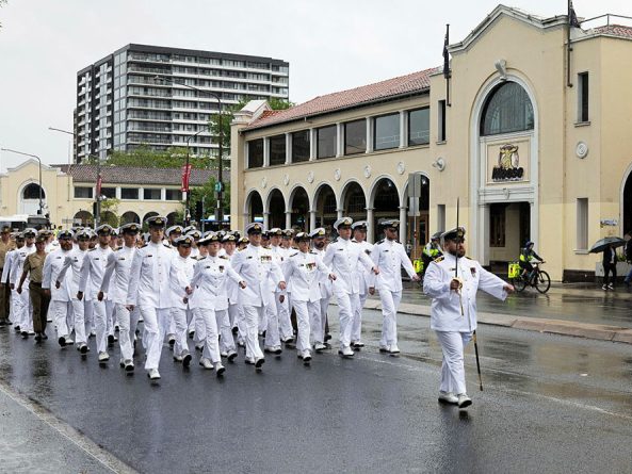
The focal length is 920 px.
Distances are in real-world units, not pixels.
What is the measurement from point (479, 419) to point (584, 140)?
24694 mm

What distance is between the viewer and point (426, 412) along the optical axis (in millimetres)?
8795

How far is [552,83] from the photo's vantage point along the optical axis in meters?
32.4

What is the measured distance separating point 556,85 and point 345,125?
1574 cm

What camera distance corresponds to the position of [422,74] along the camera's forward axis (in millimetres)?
44068

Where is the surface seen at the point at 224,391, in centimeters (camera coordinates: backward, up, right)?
(-1034, -174, -103)

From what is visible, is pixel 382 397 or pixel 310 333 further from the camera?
pixel 310 333

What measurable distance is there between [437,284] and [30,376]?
551 centimetres

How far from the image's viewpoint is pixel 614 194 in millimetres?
30948

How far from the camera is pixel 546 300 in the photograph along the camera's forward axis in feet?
78.5

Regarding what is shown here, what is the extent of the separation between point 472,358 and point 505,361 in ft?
1.55

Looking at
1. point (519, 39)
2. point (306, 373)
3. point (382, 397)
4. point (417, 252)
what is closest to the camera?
point (382, 397)

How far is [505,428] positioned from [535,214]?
1030 inches

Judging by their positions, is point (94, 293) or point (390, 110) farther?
point (390, 110)

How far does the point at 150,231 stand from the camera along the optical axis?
12069mm

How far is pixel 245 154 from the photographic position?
55.9 m

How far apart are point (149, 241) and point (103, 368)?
1.80m

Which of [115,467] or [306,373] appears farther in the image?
[306,373]

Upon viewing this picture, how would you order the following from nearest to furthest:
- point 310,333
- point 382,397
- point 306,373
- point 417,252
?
point 382,397, point 306,373, point 310,333, point 417,252

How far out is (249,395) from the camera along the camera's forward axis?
32.8 ft

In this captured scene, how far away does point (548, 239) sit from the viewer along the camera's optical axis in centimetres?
3254

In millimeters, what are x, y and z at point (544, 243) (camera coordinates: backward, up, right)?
(-32765, -230, 8199)

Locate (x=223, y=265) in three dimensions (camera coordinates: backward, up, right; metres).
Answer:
(-12.68, -0.40, -1.28)
